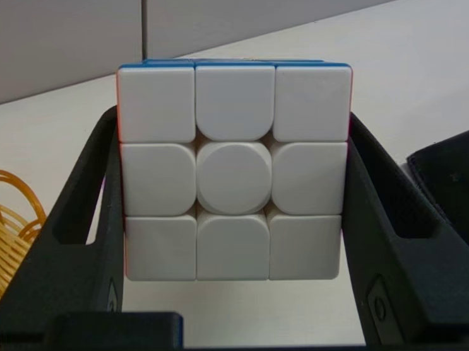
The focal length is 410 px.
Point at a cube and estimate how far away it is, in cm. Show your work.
Pixel: (303, 251)
Edge pixels: (270, 243), (339, 243)
Apparent size = 339 - 270 = 69 px
True size ≈ 1.9 cm
Distance from the camera = focal length * true size / apparent size = 410 * 1.9 / 69 = 11.3 cm
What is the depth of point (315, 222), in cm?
11.0
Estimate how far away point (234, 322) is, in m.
0.182
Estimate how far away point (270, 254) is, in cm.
11.2
